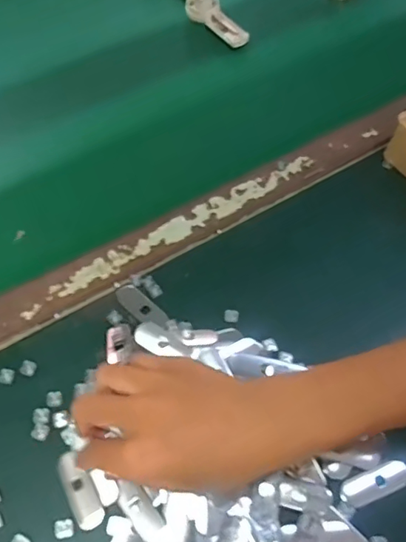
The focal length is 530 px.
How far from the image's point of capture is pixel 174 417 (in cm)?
31.3

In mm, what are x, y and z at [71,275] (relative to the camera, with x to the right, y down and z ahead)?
(-110, 3, 449)

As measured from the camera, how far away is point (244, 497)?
1.210 feet

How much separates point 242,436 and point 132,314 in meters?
0.16

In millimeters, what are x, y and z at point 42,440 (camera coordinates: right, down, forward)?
(-113, 120, 387)

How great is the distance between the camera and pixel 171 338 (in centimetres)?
40.9

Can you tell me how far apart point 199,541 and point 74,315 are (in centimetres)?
19.0

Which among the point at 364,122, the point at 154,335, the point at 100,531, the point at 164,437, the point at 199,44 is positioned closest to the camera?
the point at 164,437

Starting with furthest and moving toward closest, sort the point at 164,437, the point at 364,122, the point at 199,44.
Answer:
the point at 199,44 > the point at 364,122 > the point at 164,437

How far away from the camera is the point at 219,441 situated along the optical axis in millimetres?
307

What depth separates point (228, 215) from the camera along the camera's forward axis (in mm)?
475

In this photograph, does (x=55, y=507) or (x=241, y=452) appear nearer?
(x=241, y=452)

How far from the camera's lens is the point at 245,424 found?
31.1cm

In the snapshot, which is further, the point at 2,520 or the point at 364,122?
the point at 364,122

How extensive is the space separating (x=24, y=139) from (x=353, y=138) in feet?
1.32

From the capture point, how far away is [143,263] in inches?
17.96

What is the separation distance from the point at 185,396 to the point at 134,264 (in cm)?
16.3

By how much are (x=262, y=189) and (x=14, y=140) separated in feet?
1.14

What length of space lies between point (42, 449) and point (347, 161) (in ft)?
1.20

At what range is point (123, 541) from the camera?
0.36 m

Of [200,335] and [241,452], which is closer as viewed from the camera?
[241,452]

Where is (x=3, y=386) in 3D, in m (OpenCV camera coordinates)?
(-0.148, 0.085, 0.405)

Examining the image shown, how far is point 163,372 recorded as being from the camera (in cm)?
34.0
